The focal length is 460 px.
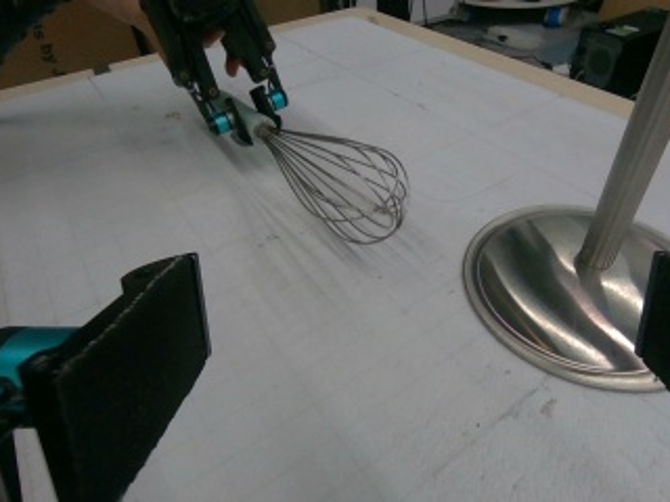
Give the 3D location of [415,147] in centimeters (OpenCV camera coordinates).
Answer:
(7.1, -9.0, 39.2)

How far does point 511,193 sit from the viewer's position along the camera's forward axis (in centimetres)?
32.9

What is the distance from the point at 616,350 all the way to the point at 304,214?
0.21m

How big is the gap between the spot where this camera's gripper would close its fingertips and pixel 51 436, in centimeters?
7.6

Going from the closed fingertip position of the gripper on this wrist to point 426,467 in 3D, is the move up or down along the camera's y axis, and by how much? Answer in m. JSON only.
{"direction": "down", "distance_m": 0.086}

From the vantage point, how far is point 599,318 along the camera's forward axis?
228 mm

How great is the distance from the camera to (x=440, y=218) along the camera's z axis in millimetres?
315

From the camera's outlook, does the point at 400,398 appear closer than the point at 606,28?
Yes

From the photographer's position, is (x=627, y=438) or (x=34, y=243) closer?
(x=627, y=438)

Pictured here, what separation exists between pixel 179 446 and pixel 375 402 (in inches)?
3.59

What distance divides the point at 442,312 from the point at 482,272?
0.124 ft

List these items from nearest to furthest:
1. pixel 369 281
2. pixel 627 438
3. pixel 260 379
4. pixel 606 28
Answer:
pixel 627 438 < pixel 260 379 < pixel 369 281 < pixel 606 28

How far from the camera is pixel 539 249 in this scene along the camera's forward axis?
274mm

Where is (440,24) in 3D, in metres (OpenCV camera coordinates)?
(0.592, -1.268, 2.486)

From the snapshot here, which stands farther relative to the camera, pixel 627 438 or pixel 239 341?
pixel 239 341

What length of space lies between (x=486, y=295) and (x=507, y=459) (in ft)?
0.30

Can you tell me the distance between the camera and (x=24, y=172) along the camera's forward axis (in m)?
0.42

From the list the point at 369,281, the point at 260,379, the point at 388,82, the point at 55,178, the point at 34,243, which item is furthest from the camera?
the point at 388,82

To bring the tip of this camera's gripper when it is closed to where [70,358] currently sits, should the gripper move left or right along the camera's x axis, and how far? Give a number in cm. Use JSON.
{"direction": "left", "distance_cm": 5.1}

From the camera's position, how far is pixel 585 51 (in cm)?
144.9

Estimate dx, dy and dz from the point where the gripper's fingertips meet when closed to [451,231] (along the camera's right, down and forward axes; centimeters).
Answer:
(6.1, -2.0, 19.2)

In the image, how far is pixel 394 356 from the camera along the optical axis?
0.23 meters

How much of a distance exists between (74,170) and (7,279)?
5.28 inches

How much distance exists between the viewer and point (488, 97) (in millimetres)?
457

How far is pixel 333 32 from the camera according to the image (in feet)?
2.13

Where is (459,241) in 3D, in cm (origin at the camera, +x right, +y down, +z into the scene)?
(8.3, -0.6, 29.6)

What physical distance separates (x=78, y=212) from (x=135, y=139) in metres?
0.12
